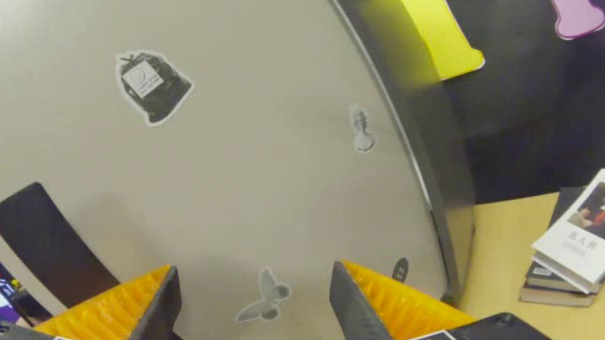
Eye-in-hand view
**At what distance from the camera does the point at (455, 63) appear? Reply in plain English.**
The z-distance from the camera to the point at (455, 63) is 0.624 metres.

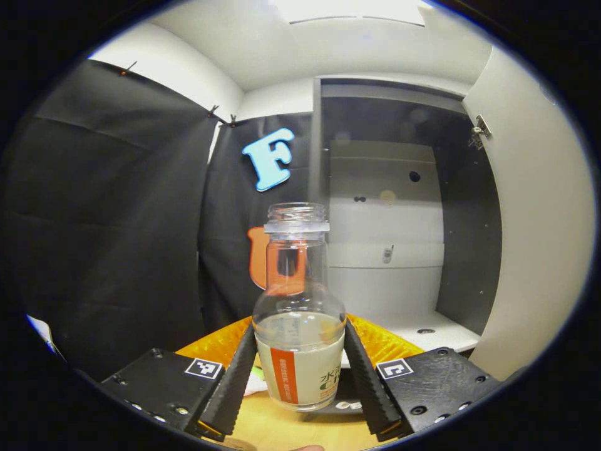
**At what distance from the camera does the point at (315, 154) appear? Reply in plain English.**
The z-distance from the camera to the point at (315, 154) is 0.261 metres.

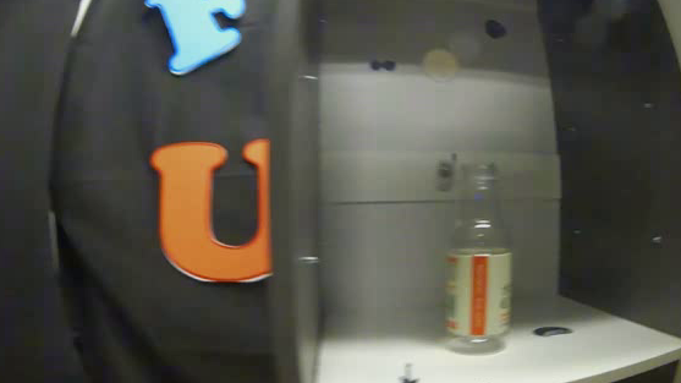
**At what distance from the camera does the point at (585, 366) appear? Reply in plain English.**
The z-distance from the camera to the point at (585, 366) is 0.235 metres.

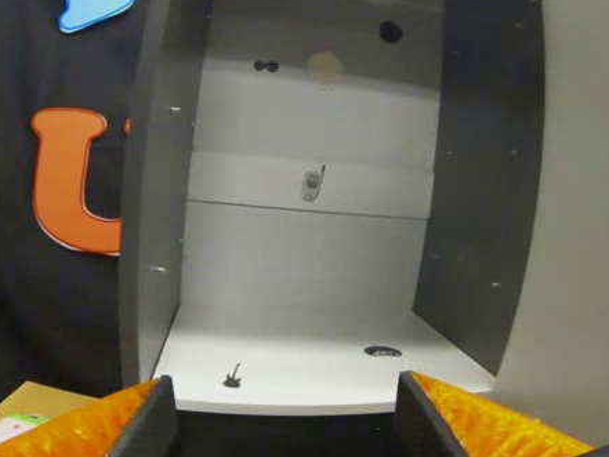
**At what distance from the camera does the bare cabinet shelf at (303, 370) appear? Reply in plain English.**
The z-distance from the camera to the bare cabinet shelf at (303, 370) is 0.403 metres.

